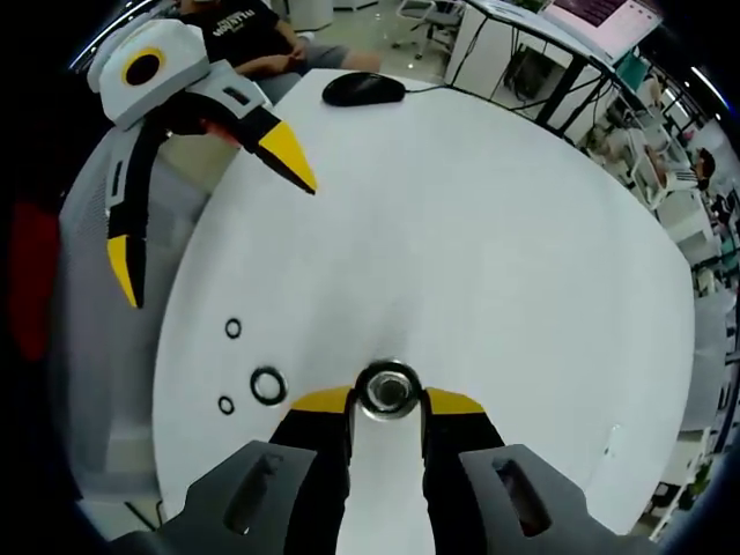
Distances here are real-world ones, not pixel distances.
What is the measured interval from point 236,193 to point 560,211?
1.277 ft

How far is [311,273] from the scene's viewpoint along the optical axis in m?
0.207

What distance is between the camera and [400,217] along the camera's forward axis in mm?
223

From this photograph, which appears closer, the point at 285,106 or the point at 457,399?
the point at 457,399

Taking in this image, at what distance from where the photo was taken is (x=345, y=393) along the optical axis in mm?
96

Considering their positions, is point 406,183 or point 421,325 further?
point 406,183

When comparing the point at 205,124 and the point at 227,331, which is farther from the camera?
the point at 227,331

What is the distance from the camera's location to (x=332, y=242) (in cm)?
21.5

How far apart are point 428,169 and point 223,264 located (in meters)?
0.232

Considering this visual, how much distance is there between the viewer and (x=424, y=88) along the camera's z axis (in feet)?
0.923

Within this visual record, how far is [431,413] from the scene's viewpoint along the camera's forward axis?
8.1 centimetres

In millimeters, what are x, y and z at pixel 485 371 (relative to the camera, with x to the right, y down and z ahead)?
(95, 79, 194)

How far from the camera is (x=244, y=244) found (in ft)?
0.692

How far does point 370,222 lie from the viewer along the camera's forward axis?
0.725 feet

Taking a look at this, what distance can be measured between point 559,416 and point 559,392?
0.099ft

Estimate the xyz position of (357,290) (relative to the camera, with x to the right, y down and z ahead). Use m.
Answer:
(-0.017, 0.007, 0.205)

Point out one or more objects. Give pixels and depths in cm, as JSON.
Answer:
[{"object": "computer mouse", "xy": [364, 88], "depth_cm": 24.3}, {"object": "held washer", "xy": [389, 389], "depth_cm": 12.9}]

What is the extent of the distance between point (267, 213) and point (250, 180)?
0.181 ft
